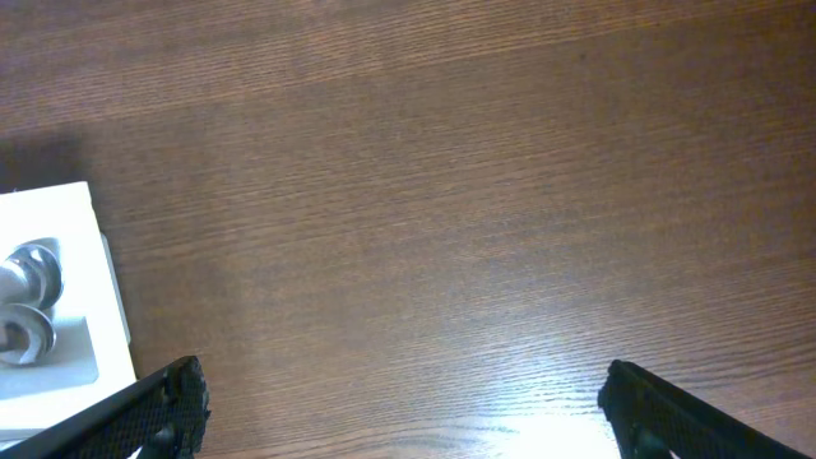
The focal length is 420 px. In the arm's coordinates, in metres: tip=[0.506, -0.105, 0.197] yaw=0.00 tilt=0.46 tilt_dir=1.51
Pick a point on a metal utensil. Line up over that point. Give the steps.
Metal utensil: at (27, 329)
Spot straight below the gripper: (397, 285)
Gap right in the image ≈ -0.224 m
Gap up in the image ≈ -0.024 m
Image right, in the arm's axes = (cos(yaw), sin(yaw)) = (cos(0.00), sin(0.00)) = (1.000, 0.000)
Image up, in the arm's axes = (-sin(yaw), cos(yaw)) = (0.000, 1.000)
Move = gap right × image right + gap up × image up = -0.224 × (1.000, 0.000) + (-0.024) × (0.000, 1.000) = (-0.224, -0.024) m
Target = tip + move = (0.506, -0.105) + (-0.224, -0.024) = (0.282, -0.129) m
Distance to move = √((-0.224)² + (-0.024)²) = 0.225 m
Already lined up (within 0.02 m)? 0.225 ≥ 0.02, so no
